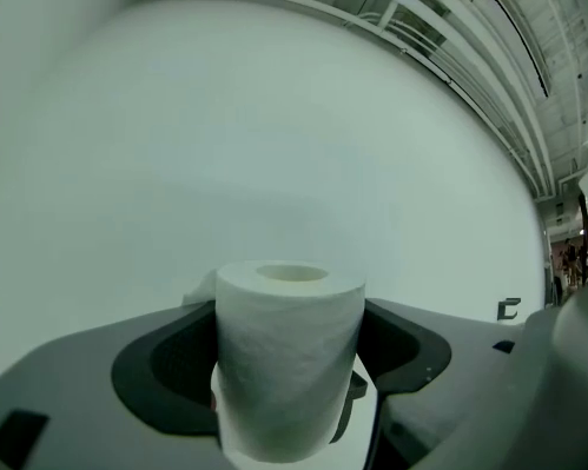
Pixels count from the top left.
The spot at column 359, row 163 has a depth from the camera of 399 millimetres.
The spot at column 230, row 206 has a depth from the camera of 290 millimetres.
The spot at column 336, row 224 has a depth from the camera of 347 millimetres.
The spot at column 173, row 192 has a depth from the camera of 263 millimetres.
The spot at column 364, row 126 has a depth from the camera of 436 millimetres.
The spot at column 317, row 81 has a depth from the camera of 422 millimetres.
